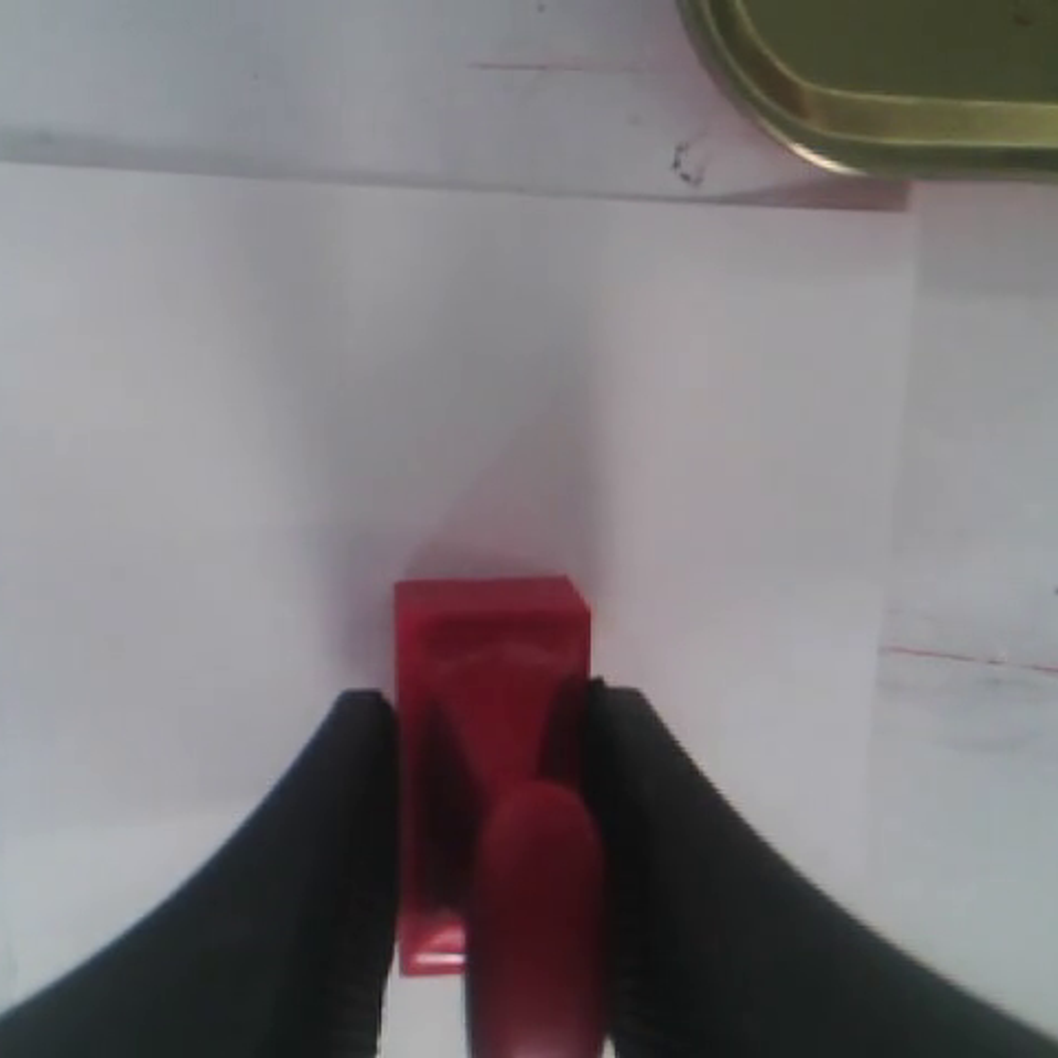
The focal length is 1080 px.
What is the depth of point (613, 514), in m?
0.13
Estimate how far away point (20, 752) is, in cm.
13.2
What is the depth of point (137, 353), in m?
0.12
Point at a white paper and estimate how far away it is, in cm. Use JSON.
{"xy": [285, 397], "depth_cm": 12.7}
